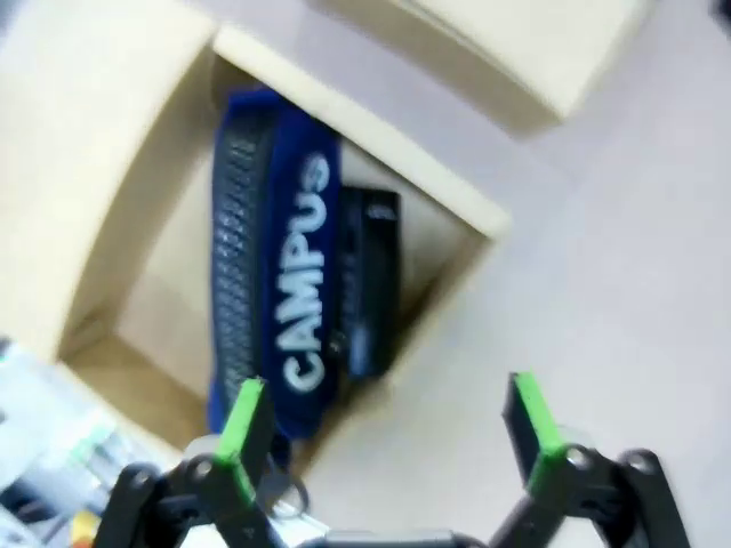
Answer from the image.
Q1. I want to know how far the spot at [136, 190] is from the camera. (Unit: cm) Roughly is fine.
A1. It's roughly 22 centimeters from the lens.

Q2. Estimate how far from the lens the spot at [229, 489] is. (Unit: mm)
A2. I'd estimate 91 millimeters.

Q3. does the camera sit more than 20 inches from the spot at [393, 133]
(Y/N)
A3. N

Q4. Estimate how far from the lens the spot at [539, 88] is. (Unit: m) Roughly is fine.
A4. That's 0.18 meters.

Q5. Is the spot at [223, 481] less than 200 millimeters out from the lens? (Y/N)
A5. Y

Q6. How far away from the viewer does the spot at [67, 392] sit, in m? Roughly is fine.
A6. 0.41 meters or so.

